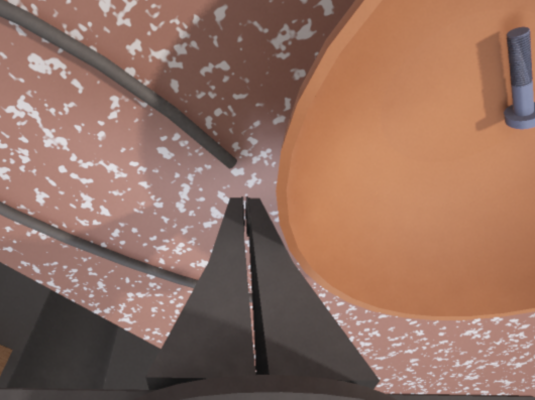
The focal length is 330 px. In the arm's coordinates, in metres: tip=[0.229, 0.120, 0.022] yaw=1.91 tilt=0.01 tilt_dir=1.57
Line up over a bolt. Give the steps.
Bolt: at (522, 83)
Spot straight below the gripper: (241, 172)
Error right in the picture ≈ 0.095 m
Error up in the picture ≈ 0.051 m
Picture right, in the arm's axes = (cos(yaw), sin(yaw)) = (cos(1.91), sin(1.91)) = (-0.333, 0.943)
Picture up, in the arm's axes = (-sin(yaw), cos(yaw)) = (-0.943, -0.333)
Move = error right * picture right + error up * picture up = 0.095 * (-0.333, 0.943) + 0.051 * (-0.943, -0.333) = (-0.080, 0.073) m
New position = tip + move = (0.229, 0.120) + (-0.080, 0.073) = (0.149, 0.193) m
Length of the move = sqrt((-0.080)^2 + 0.073^2) = 0.108 m
Lined up to begin with (within 0.02 m)? 0.108 >= 0.02, so no
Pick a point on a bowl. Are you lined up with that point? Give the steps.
Bowl: at (426, 133)
Spot straight below the gripper: (241, 172)
Error right in the picture ≈ 0.076 m
Error up in the picture ≈ 0.025 m
Picture right, in the arm's axes = (cos(yaw), sin(yaw)) = (cos(1.91), sin(1.91)) = (-0.333, 0.943)
Picture up, in the arm's axes = (-sin(yaw), cos(yaw)) = (-0.943, -0.333)
Move = error right * picture right + error up * picture up = 0.076 * (-0.333, 0.943) + 0.025 * (-0.943, -0.333) = (-0.049, 0.063) m
New position = tip + move = (0.229, 0.120) + (-0.049, 0.063) = (0.180, 0.183) m
Length of the move = sqrt((-0.049)^2 + 0.063^2) = 0.080 m
Lined up (within 0.02 m)? 0.080 >= 0.02, so no
